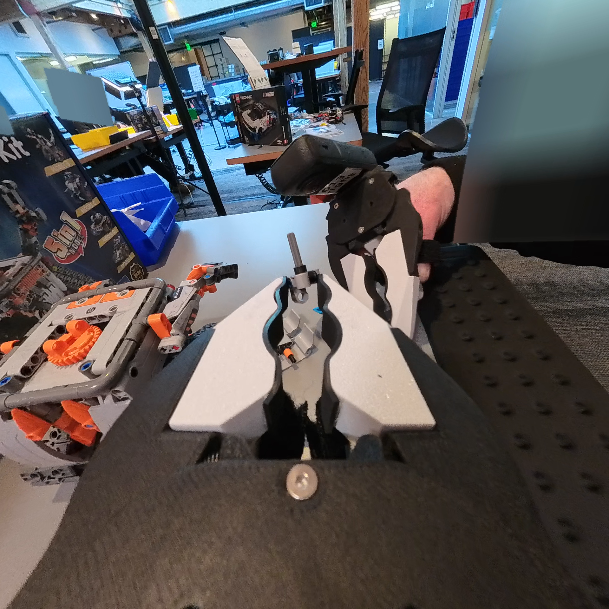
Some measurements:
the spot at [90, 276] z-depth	32 centimeters
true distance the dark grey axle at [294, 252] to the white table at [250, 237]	35 centimeters
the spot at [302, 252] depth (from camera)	41 centimeters
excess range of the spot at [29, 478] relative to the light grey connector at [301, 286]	4 centimeters
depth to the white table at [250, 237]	48 centimeters
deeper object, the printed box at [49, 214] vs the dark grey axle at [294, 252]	The printed box
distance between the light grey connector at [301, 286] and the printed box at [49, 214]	33 centimeters
